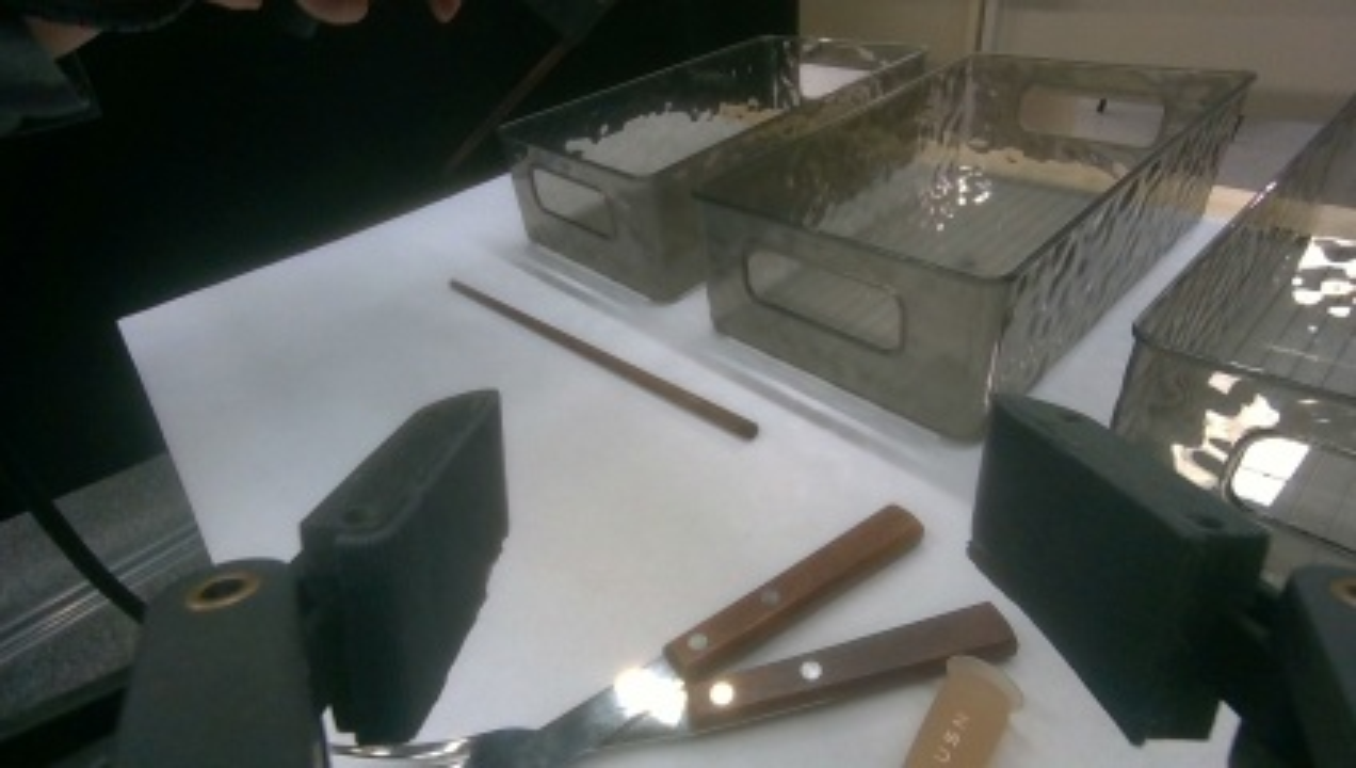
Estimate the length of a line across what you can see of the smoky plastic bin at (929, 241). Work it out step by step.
Real span ≈ 26.8 cm
Edge pixels: (761, 348), (1236, 118)
Span in the image = √((1236 − 761)² + (348 − 118)²) = 528 px
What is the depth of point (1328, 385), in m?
0.276
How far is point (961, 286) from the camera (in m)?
0.238
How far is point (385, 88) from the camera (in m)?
1.192
